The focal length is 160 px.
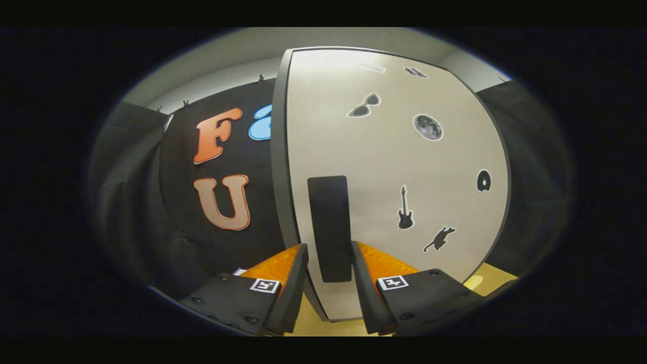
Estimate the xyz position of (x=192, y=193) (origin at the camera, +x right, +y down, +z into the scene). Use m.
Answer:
(-0.665, 0.098, 0.637)

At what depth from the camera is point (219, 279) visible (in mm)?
65

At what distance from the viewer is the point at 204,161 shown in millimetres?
646

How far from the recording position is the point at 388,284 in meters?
0.06

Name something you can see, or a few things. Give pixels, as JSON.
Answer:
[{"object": "pale stickered cabinet door", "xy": [394, 167]}, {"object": "tall black handle", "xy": [329, 227]}]

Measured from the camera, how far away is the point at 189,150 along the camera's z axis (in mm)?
651

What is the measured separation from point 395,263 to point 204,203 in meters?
0.82

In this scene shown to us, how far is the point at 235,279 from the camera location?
7.0cm

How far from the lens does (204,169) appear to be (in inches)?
25.47

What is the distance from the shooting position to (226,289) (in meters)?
0.06

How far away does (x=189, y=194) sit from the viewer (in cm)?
63.4

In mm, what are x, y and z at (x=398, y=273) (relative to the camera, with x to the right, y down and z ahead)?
(63, 71, 76)

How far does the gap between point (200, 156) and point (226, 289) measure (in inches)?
32.55
